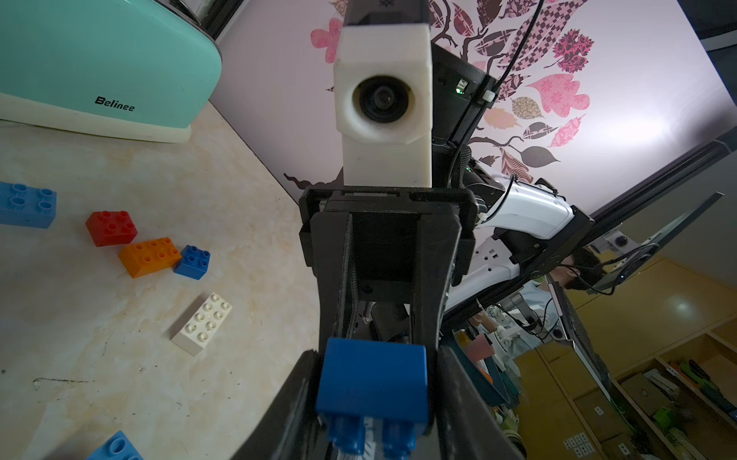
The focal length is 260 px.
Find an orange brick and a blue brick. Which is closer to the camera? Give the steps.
Orange brick: pixel (152, 256), depth ≈ 30.1 cm
Blue brick: pixel (193, 265), depth ≈ 33.3 cm
Compare the depths: 30.1 < 33.3
Closer to the camera: orange brick
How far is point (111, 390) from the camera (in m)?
0.225
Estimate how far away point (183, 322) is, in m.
0.304
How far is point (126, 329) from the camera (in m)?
0.259
